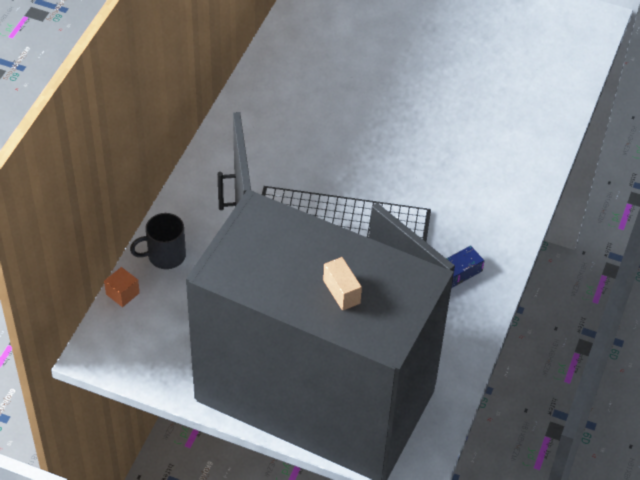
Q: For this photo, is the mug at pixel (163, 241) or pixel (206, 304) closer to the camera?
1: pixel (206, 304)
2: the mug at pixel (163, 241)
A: 1
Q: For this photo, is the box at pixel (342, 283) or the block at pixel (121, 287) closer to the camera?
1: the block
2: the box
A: 2
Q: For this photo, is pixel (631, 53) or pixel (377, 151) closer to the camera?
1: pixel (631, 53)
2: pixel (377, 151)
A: 2
